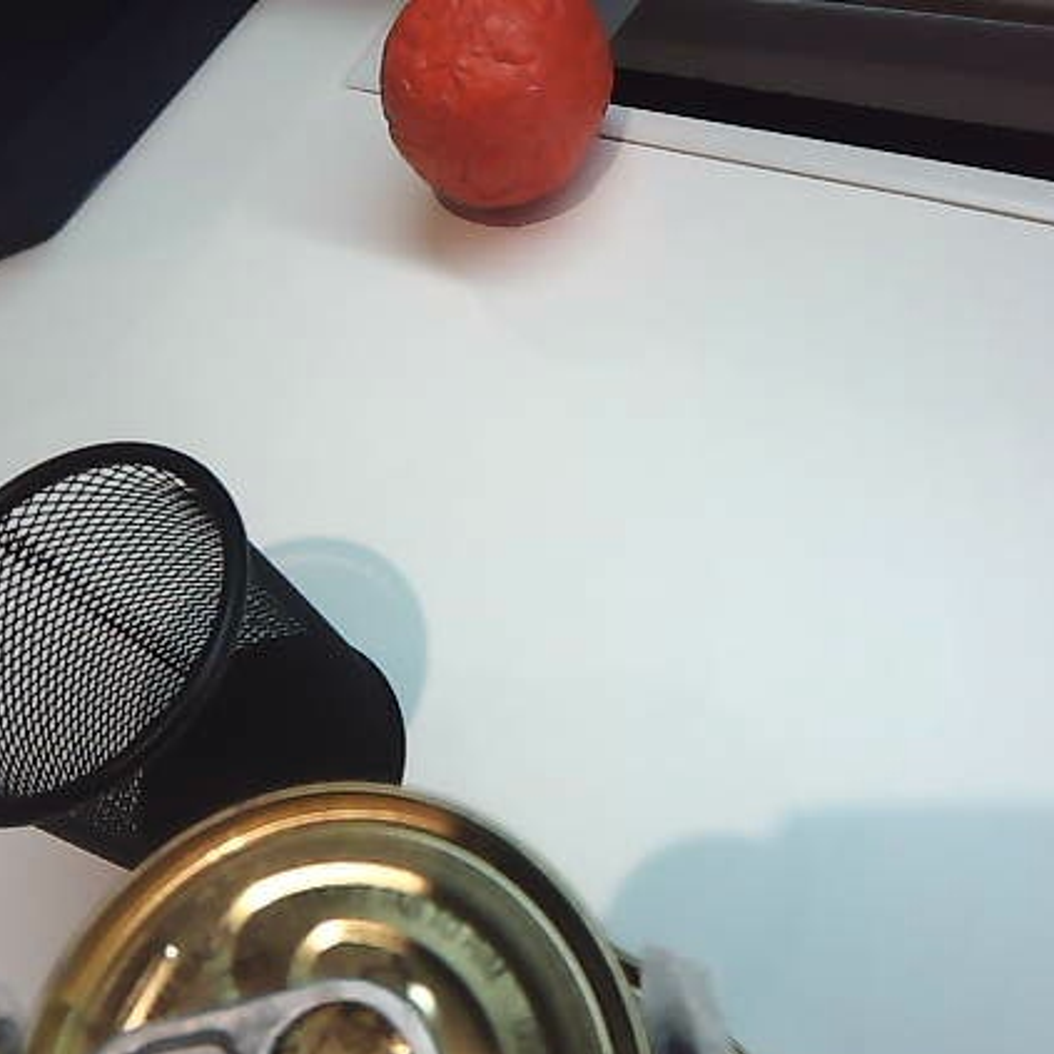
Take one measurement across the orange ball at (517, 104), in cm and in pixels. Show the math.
Real span: about 7.0 cm
Endpoints: (384, 104), (606, 104)
Span in pixels = 606 - 384 = 222 px
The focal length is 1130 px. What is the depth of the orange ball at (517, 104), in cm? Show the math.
Depth = focal length * real span / span in pixels = 1130 * 7.0 / 222 = 35.6 cm
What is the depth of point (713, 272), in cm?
35.1
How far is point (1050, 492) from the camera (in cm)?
27.9
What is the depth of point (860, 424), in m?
0.31
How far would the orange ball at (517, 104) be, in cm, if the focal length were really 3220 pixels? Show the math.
Depth = focal length * real span / span in pixels = 3220 * 7.0 / 222 = 101.5 cm
